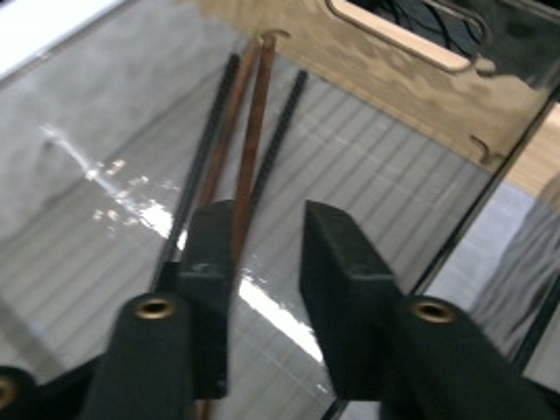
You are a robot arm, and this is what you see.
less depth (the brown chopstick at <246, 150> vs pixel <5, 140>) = pixel <5, 140>
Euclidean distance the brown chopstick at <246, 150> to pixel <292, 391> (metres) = 0.12
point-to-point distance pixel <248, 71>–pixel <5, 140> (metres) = 0.14
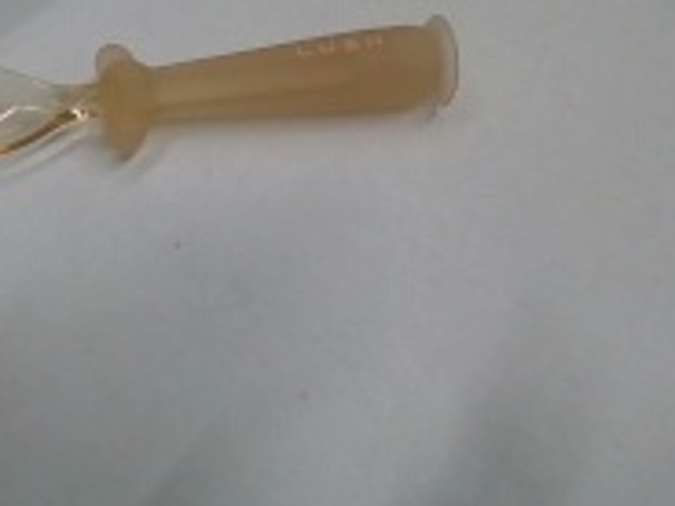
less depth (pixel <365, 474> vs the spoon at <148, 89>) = pixel <365, 474>
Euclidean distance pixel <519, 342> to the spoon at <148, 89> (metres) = 0.09
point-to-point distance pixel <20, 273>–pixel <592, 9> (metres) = 0.17
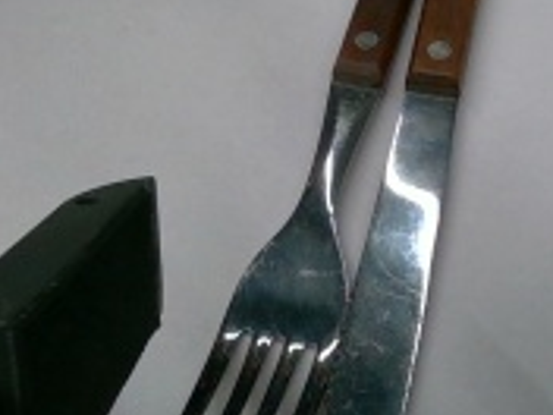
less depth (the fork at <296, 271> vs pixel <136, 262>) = pixel <136, 262>
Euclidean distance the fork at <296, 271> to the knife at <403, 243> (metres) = 0.02
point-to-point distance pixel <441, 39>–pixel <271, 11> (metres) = 0.05
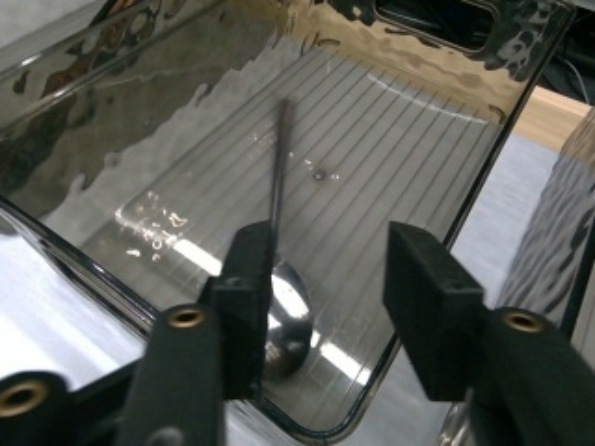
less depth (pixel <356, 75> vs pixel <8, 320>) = pixel <8, 320>
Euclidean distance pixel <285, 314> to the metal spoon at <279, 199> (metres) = 0.07
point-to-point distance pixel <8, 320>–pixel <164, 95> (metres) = 0.13
